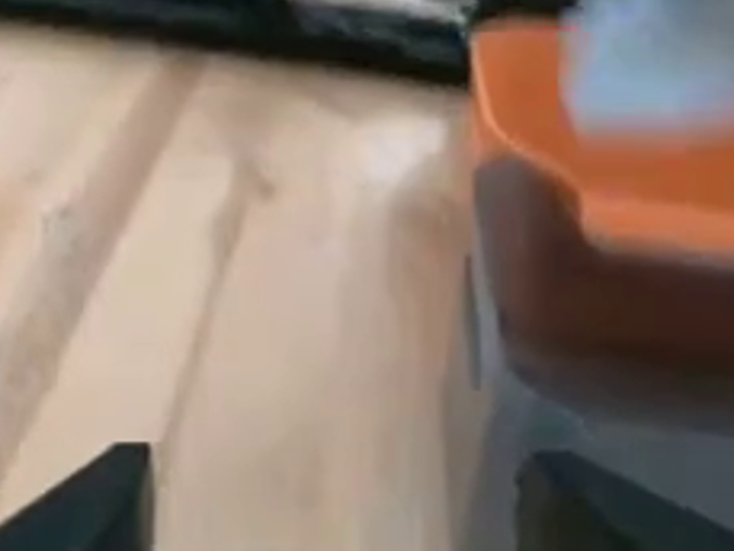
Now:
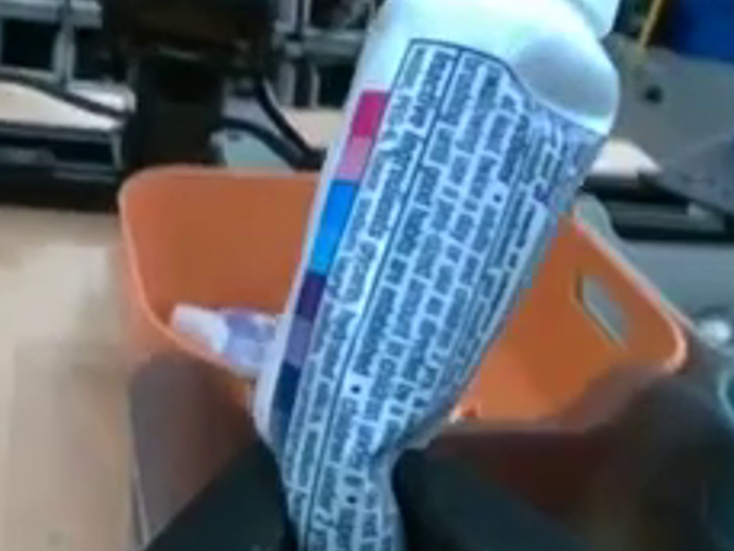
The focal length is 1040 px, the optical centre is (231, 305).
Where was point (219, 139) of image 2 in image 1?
[571, 16]
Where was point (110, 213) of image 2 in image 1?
[451, 87]
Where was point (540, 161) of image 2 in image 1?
moved
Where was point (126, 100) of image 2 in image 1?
out of view
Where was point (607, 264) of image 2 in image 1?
out of view
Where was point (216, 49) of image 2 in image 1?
out of view
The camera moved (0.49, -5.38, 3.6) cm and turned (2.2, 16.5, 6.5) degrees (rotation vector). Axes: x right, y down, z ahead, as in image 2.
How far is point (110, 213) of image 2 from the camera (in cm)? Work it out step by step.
Match in image 1: (451, 87)
Lens distortion: small
Without the rotation = (451, 87) rotated by (-2.2, -16.5, -6.5) degrees = (125, 125)
Shift in y = 125 − 213 = -88 px
Pixels from centre = 125 − 305 = -180 px
Depth = (focal length × move down − pixels from centre × move ahead) ÷ shift = (1040 × (-5.38) − (-180) × 3.6) ÷ (-88) = (-5595.2 − (-648)) ÷ (-88) = -4947.2 ÷ (-88) = 56.2 cm
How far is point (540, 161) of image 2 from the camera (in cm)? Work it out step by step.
Match in image 1: it moved, so can't triangulate
Depth by eye ≈ 8.9 cm
